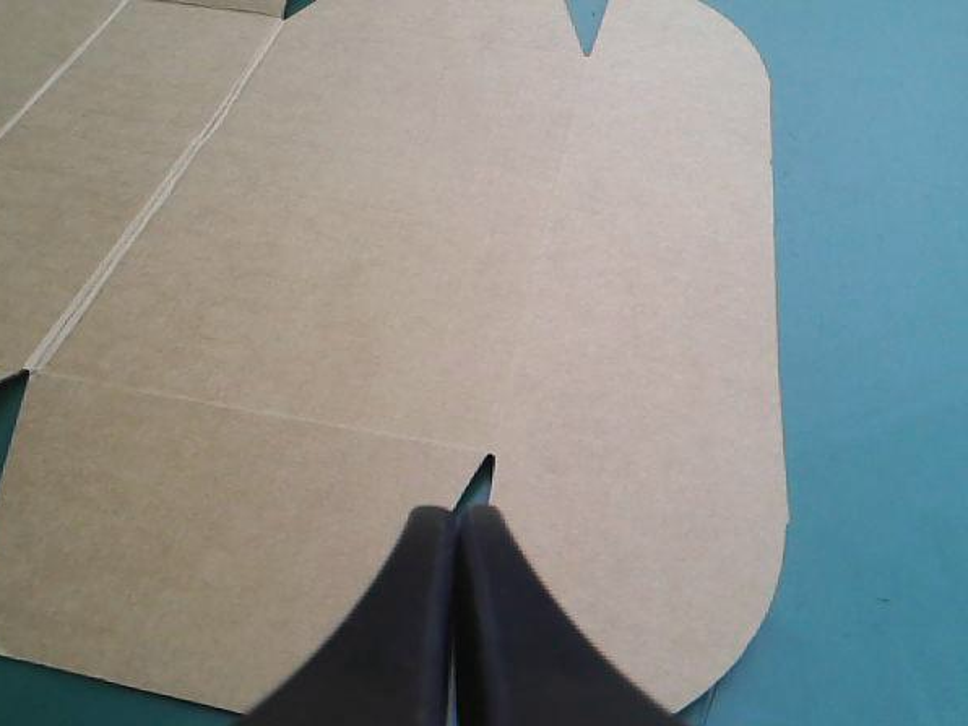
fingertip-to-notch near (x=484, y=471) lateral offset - 1.1 centimeters right.
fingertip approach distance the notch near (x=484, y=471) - 14.6 centimeters.
